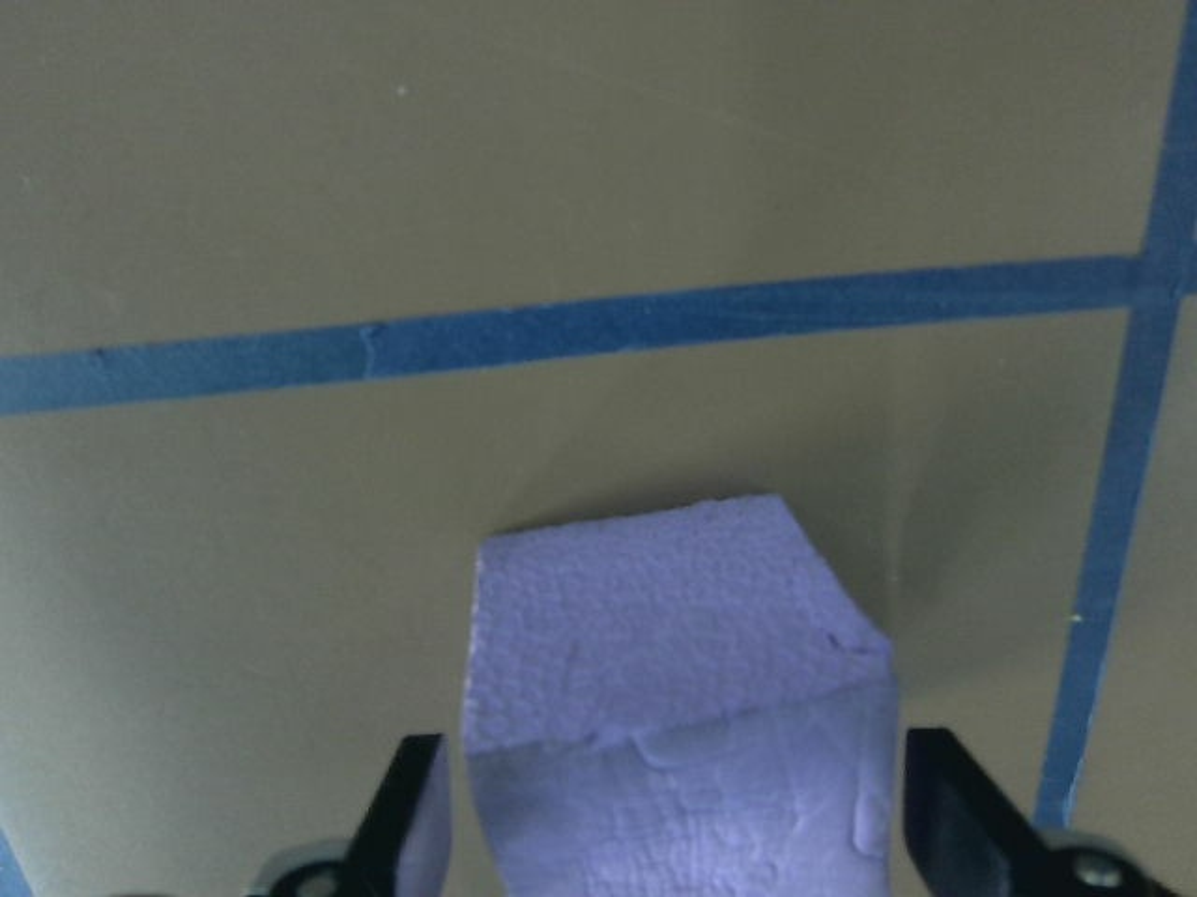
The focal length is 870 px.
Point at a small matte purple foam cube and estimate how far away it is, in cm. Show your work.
Pixel: (683, 690)
Edge pixels: (466, 697), (896, 697)
Size in the image = 896 − 466 = 430 px
Actual size ≈ 5.9 cm
Depth = focal length × actual size ÷ size in the image = 870 × 5.9 ÷ 430 = 11.9 cm
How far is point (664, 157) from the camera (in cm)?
13.9
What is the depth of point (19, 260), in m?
0.135
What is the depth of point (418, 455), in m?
0.156
